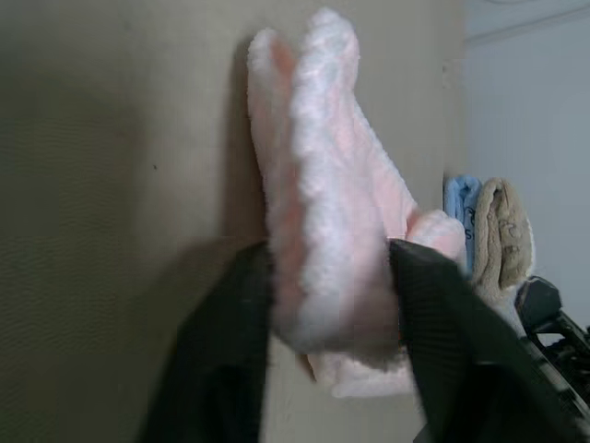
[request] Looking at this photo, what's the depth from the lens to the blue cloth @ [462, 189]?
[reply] The blue cloth @ [462, 189] sits about 502 millimetres away.
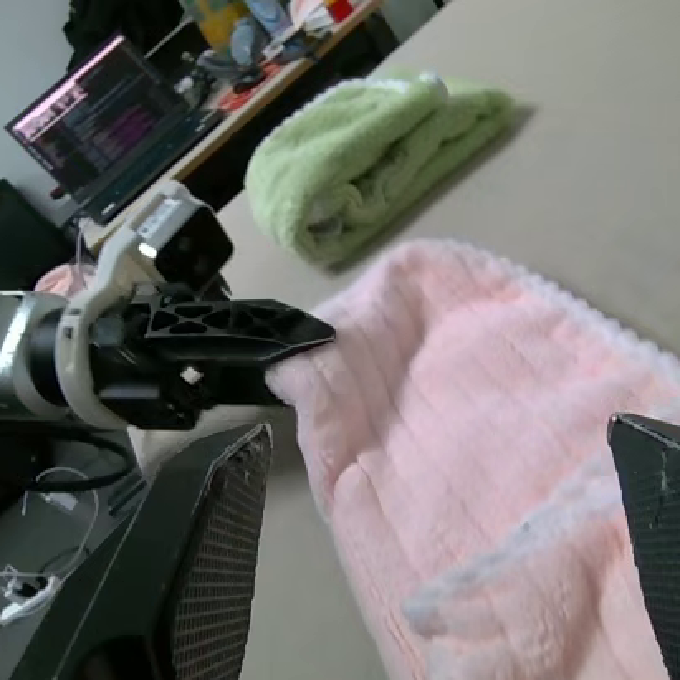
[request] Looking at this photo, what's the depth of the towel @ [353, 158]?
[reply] The towel @ [353, 158] sits about 387 millimetres away.
